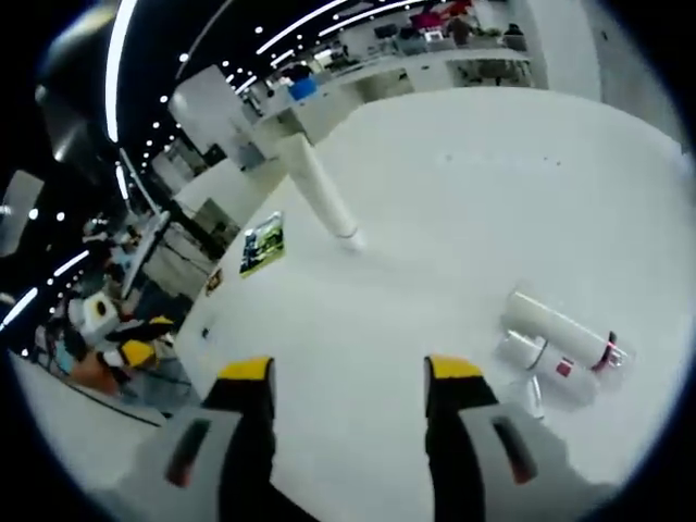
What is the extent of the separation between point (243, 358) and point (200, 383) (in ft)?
0.431

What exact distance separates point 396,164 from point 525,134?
1.047 ft

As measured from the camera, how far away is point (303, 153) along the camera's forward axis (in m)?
0.221

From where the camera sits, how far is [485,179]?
0.308m

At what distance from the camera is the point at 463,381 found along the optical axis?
8.0 cm

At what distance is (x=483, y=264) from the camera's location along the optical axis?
9.24 inches

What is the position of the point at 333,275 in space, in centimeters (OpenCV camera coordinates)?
(-2.3, 2.5, 32.7)

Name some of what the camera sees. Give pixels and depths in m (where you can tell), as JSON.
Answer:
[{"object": "bottles", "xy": [554, 342]}, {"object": "tube", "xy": [318, 188], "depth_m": 0.256}, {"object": "table", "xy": [434, 230], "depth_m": 0.297}, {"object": "pouch", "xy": [261, 241], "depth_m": 0.474}]

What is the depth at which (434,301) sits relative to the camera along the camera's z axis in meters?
0.238

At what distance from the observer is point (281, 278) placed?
37.3cm

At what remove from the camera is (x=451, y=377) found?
8.4 cm

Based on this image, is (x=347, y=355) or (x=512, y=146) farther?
(x=512, y=146)

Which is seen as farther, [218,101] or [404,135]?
[218,101]

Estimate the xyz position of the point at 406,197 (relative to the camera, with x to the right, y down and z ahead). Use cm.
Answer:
(9.4, -10.2, 36.3)

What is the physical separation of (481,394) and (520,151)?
448mm

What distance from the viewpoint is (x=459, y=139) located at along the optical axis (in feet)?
1.328

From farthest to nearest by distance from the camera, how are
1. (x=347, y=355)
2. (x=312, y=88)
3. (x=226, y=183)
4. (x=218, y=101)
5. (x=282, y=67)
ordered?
(x=282, y=67), (x=218, y=101), (x=312, y=88), (x=226, y=183), (x=347, y=355)

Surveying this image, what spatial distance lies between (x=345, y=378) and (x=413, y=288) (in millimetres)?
130
